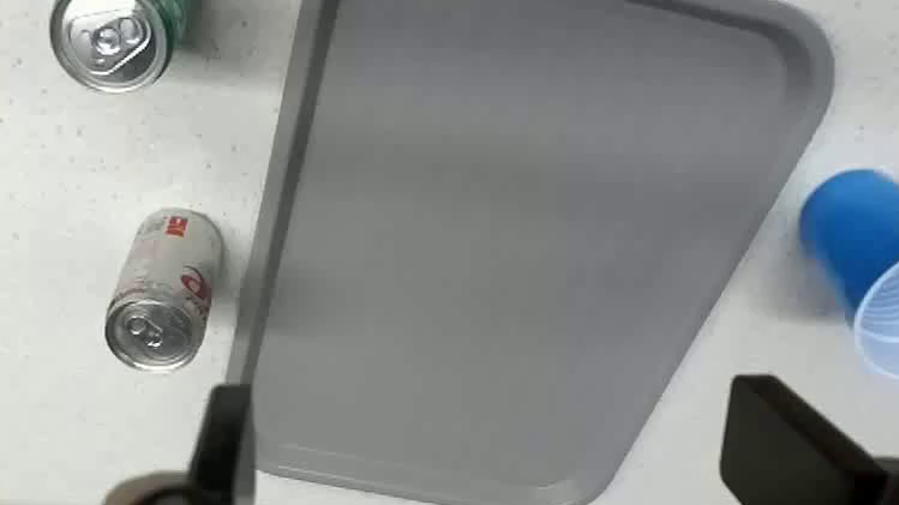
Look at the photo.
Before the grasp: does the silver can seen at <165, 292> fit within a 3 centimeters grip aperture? nope
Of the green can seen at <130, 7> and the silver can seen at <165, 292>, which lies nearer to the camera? green can
